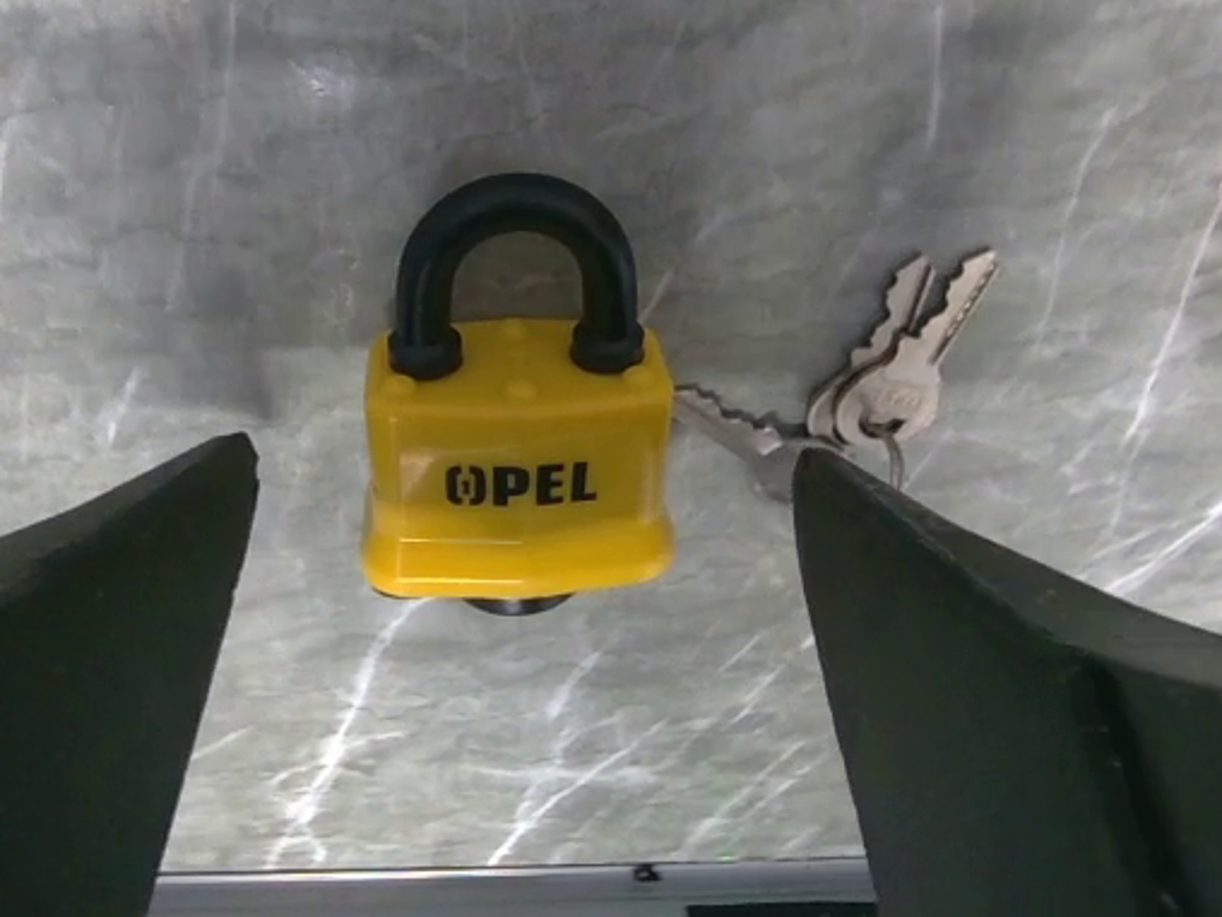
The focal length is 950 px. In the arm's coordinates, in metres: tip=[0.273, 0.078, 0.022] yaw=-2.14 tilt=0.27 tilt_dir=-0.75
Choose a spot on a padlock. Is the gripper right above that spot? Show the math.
Padlock: at (520, 432)
Spot straight below the gripper: (524, 464)
Offset right in the image ≈ 0.000 m
Offset up in the image ≈ 0.015 m
Image right, in the arm's axes = (cos(yaw), sin(yaw)) = (cos(-2.14), sin(-2.14)) = (-0.539, -0.842)
Image up, in the arm's axes = (-sin(yaw), cos(yaw)) = (0.842, -0.539)
Move = offset right · image right + offset up · image up = 0.000 · (-0.539, -0.842) + 0.015 · (0.842, -0.539) = (0.013, -0.008) m
Target = tip + move = (0.273, 0.078) + (0.013, -0.008) = (0.286, 0.070) m
Length of the move = √(0.013² + (-0.008)²) = 0.015 m
Lined up (within 0.02 m)? 0.015 < 0.02, so yes
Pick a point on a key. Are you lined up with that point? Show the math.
Key: at (893, 400)
Spot straight below the gripper: (524, 464)
Offset right in the image ≈ 0.065 m
Offset up in the image ≈ -0.001 m
Image right, in the arm's axes = (cos(yaw), sin(yaw)) = (cos(-2.14), sin(-2.14)) = (-0.539, -0.842)
Image up, in the arm's axes = (-sin(yaw), cos(yaw)) = (0.842, -0.539)
Move = offset right · image right + offset up · image up = 0.065 · (-0.539, -0.842) + (-0.001) · (0.842, -0.539) = (-0.036, -0.054) m
Target = tip + move = (0.273, 0.078) + (-0.036, -0.054) = (0.237, 0.024) m
Length of the move = √((-0.036)² + (-0.054)²) = 0.065 m
Lined up (within 0.02 m)? 0.065 ≥ 0.02, so no
